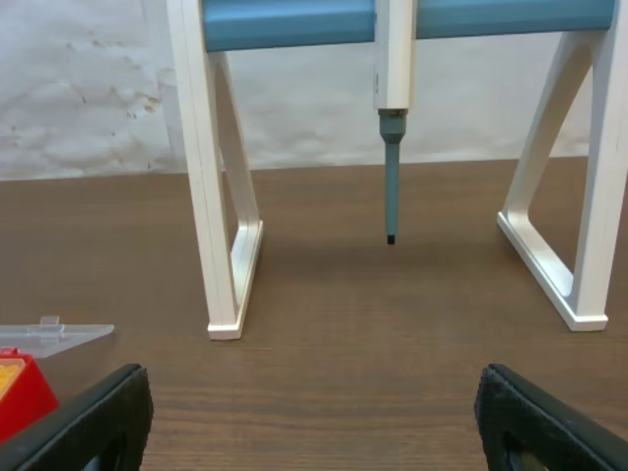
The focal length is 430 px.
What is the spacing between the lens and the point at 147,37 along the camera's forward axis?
555 mm

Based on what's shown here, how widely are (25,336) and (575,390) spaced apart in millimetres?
424

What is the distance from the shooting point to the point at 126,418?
0.088 m

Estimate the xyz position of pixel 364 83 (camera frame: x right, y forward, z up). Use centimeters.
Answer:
(6.8, 57.7, 20.5)

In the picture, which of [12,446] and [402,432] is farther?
[402,432]

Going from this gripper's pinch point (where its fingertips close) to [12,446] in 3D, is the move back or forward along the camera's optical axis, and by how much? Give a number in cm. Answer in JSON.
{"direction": "back", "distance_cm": 3.4}

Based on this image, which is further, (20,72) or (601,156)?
(20,72)

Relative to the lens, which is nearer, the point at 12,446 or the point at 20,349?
the point at 12,446

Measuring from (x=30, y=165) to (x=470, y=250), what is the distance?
637 millimetres

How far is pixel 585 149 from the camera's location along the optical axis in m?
0.612

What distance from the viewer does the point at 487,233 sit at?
457mm

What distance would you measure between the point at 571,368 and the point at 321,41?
0.937 ft

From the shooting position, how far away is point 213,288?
1.095ft

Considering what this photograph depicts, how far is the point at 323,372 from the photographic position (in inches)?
12.34

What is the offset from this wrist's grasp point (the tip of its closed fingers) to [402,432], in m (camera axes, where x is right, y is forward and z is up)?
(0.056, 0.170, -0.093)

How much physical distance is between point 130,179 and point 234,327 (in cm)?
38.9

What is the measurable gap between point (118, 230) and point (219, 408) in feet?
0.981

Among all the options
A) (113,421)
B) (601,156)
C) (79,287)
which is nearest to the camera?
(113,421)

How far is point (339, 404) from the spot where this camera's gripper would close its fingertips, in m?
0.208

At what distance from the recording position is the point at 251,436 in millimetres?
273

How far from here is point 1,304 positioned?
0.401 metres

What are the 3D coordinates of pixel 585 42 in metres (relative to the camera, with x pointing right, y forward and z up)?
(0.188, 0.296, 0.134)

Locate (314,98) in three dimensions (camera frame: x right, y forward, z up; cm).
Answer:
(0.1, 58.9, 18.7)

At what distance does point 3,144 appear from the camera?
2.071 feet

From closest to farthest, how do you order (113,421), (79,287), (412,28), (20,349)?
(113,421) < (412,28) < (20,349) < (79,287)

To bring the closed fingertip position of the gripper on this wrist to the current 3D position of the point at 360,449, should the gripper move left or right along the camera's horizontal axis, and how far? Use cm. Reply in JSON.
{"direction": "right", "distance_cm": 2.9}

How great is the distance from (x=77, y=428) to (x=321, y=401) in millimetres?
238
